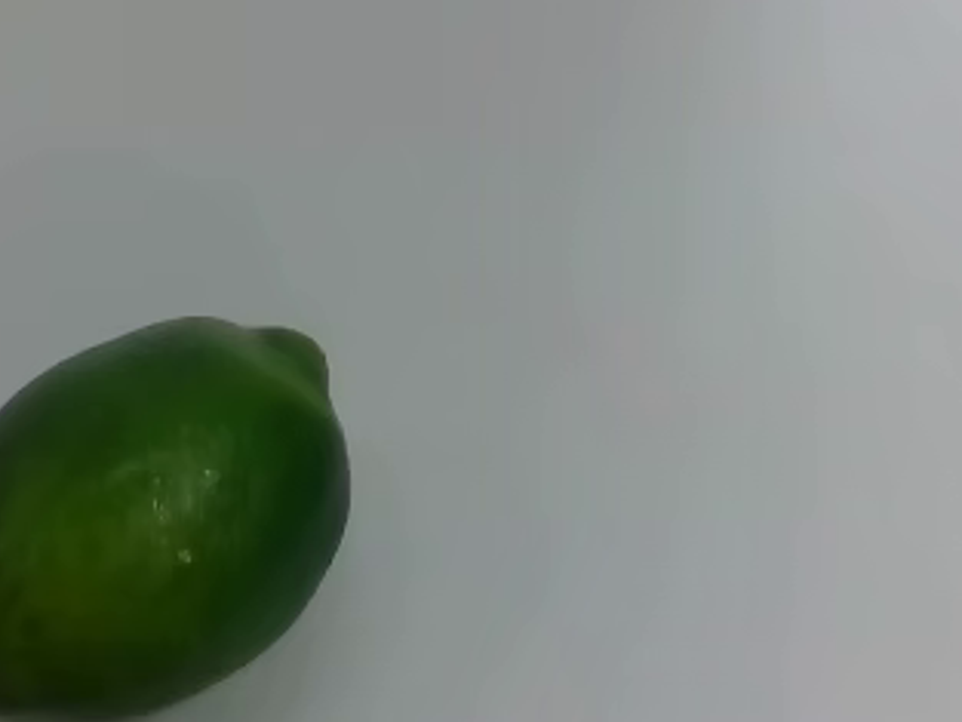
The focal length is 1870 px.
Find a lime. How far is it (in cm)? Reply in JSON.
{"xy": [142, 514], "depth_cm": 33.5}
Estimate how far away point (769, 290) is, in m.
0.43
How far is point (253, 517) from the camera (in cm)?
34.2
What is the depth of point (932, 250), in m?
0.44
